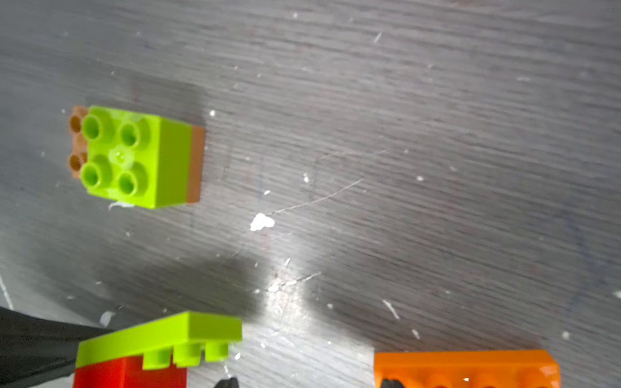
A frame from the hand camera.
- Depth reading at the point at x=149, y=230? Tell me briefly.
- Somewhere near 15 cm.
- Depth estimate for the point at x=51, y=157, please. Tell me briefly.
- It's about 16 cm away.
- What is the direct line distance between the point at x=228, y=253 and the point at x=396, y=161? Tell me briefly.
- It's about 8 cm.
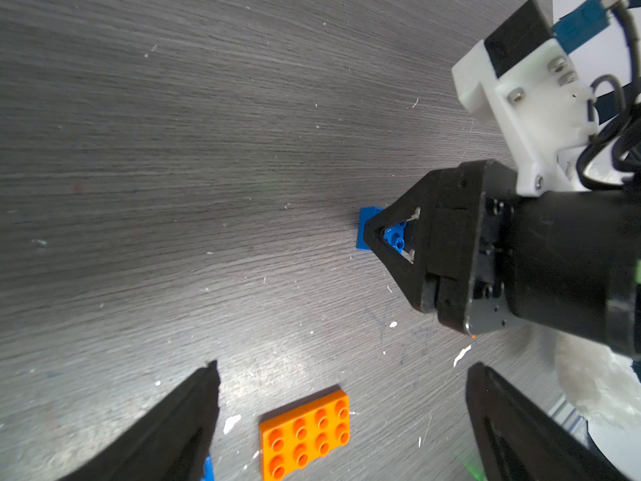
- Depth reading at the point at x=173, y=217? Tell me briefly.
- Somewhere near 15 cm.
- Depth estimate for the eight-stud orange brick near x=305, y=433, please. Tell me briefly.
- It's about 18 cm away.
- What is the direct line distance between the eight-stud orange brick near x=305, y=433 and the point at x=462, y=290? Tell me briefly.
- It's about 14 cm.
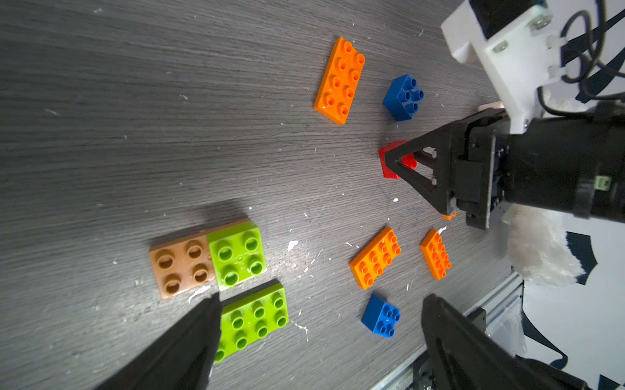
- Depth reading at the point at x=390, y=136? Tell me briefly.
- Somewhere near 25 cm.
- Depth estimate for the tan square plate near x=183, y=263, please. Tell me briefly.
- It's about 14 cm away.
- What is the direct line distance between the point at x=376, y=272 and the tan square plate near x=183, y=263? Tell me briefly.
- It's about 18 cm.
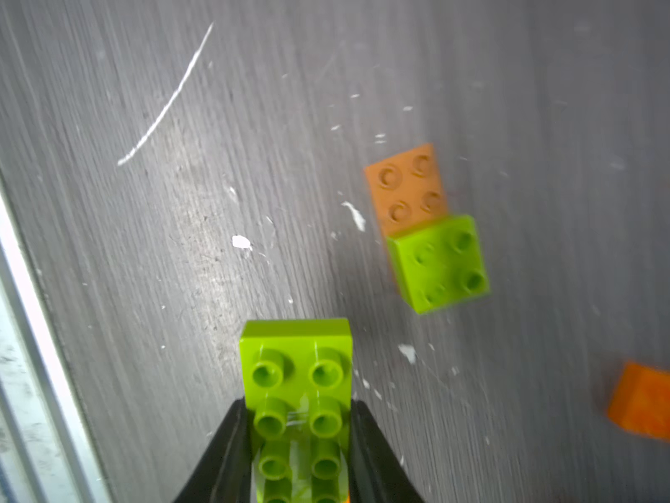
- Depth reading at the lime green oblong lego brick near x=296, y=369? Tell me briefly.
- Somewhere near 8 cm.
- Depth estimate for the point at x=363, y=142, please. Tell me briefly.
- It's about 14 cm away.
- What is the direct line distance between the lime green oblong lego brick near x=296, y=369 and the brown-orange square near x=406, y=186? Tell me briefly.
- It's about 9 cm.
